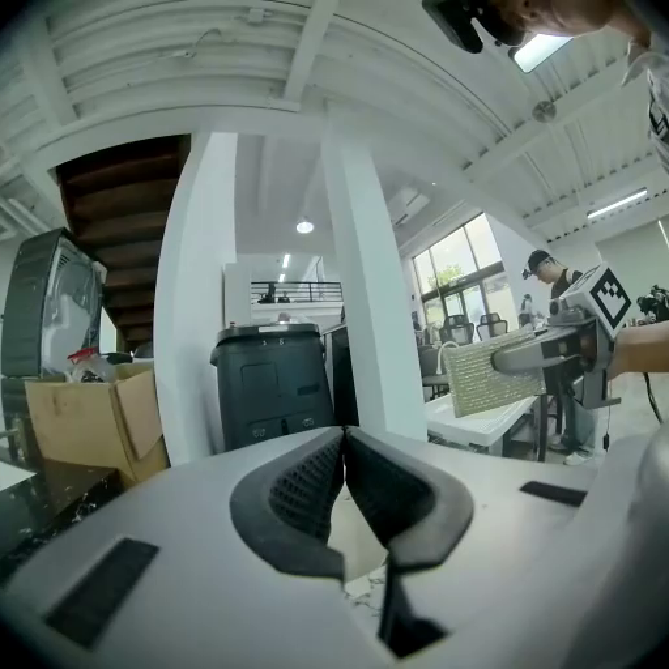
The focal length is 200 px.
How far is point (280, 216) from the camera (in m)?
4.112
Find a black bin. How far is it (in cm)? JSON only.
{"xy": [275, 383], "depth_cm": 89.7}
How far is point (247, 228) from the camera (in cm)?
408.9
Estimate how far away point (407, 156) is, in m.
1.464
